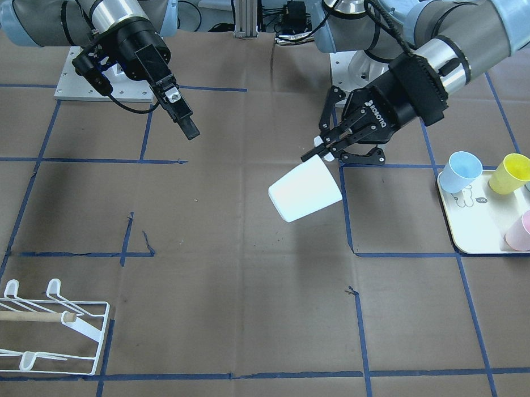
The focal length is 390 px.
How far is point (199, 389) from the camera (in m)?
0.72
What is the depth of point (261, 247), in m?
0.86
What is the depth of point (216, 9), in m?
2.29
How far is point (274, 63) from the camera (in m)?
1.14
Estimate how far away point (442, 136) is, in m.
1.04
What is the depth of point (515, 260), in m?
0.88
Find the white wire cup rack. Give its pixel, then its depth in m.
(76, 346), 0.745 m
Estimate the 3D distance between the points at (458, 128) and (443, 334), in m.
0.55
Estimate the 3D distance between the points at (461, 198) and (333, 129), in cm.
56.2
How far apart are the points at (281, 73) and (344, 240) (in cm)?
52.8
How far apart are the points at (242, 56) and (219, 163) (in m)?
0.38
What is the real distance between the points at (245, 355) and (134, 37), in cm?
58.1
